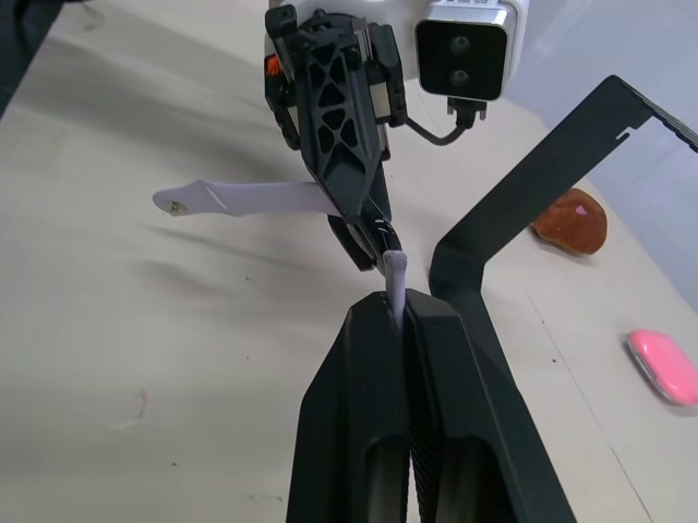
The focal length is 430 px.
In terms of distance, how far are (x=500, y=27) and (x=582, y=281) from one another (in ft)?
1.248

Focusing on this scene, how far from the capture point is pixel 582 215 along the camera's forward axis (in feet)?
1.576

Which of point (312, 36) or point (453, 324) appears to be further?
point (312, 36)

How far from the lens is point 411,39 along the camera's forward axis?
18.6 cm

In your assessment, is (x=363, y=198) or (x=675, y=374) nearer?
(x=363, y=198)

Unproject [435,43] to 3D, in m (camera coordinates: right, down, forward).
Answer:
(0.037, -0.093, 0.180)

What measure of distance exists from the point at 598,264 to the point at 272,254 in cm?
45.1

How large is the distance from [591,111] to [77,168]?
28.6 cm

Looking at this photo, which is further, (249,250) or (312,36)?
(249,250)

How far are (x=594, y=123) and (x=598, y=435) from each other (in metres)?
0.213

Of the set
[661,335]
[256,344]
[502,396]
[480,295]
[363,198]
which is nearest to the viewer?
[502,396]

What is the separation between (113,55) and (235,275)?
200 mm

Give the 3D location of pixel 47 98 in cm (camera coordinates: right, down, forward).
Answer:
(-17.1, -9.3, 24.0)

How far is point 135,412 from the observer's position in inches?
6.24

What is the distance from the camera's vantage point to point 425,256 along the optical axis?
0.339m

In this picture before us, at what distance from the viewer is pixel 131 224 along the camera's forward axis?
212mm

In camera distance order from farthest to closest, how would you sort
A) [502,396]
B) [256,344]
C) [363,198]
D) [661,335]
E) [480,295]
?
1. [661,335]
2. [480,295]
3. [256,344]
4. [363,198]
5. [502,396]

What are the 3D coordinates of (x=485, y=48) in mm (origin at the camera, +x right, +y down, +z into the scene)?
(57, -88, 175)

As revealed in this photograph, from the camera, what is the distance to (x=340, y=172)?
0.144 m

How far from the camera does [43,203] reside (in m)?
0.196

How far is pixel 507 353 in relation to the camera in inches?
12.32

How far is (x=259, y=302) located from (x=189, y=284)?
0.117 feet

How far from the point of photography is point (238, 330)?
0.671ft
